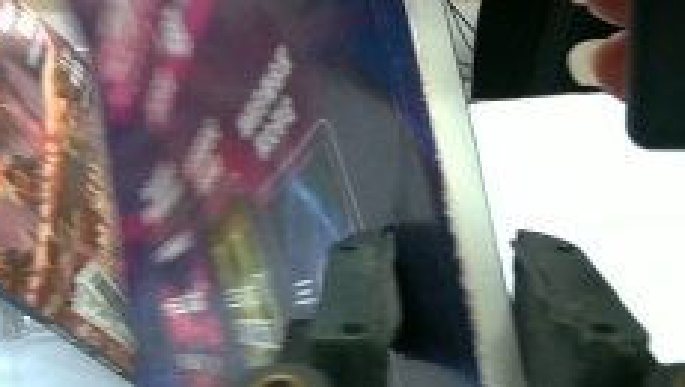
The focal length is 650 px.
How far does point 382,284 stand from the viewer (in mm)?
89

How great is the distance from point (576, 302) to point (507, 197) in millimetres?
383

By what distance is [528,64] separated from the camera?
156.6 cm

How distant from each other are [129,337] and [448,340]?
208 millimetres

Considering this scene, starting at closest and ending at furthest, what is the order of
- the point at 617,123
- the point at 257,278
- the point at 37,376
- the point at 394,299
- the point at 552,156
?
the point at 394,299 → the point at 257,278 → the point at 37,376 → the point at 552,156 → the point at 617,123

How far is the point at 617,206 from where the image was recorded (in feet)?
1.494

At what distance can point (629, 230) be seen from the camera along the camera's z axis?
1.416 feet

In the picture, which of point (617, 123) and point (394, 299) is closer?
point (394, 299)

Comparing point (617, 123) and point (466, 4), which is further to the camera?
point (466, 4)

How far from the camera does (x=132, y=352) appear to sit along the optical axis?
0.274 meters

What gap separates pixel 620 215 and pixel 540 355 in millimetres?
403

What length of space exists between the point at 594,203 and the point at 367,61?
1.231 ft

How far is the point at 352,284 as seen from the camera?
8.9 centimetres

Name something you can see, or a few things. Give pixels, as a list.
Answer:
- purple-covered magazine (260, 206)

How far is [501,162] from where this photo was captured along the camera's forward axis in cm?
49.1

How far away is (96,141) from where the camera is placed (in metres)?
0.343

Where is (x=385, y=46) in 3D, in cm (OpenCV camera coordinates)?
(0.8, -2.7, 12.1)

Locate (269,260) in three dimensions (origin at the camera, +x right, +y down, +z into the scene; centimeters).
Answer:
(-1.9, 1.8, 17.4)
